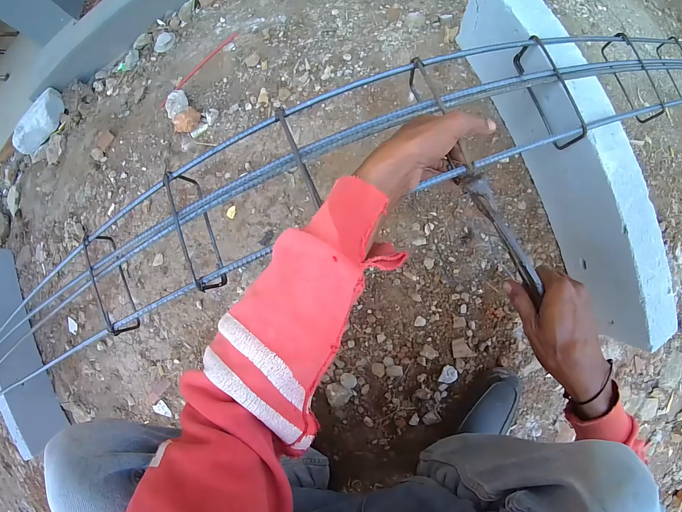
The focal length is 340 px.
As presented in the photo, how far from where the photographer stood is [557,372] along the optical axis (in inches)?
10.03

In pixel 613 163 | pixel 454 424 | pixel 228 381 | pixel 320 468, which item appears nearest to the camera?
pixel 228 381

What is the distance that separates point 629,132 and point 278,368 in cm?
80.1

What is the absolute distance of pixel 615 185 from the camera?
0.30m

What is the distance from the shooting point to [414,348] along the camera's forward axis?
0.53 metres

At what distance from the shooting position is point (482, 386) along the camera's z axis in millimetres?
506

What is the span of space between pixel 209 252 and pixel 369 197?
430 millimetres

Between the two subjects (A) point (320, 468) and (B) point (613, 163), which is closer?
(B) point (613, 163)

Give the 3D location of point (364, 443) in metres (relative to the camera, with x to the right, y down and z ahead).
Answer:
(0.039, 0.343, 0.542)

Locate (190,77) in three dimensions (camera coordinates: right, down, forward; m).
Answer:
(-0.339, -0.400, 0.613)

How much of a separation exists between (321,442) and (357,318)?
254mm

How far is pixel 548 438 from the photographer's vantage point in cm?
50.6

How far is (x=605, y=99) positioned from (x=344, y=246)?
40.4 cm

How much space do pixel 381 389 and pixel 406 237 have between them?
26.4 cm

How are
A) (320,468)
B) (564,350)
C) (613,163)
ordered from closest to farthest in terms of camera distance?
1. (564,350)
2. (613,163)
3. (320,468)

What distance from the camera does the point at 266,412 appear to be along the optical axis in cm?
21.3

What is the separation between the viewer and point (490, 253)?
522 millimetres

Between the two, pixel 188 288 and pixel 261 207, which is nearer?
pixel 188 288

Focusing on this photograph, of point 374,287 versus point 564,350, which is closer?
point 564,350

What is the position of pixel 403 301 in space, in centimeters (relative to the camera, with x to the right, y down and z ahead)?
(10.2, 7.5, 54.3)

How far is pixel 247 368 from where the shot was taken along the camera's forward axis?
21.5cm

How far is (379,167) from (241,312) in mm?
157

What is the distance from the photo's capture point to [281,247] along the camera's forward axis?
0.836 ft
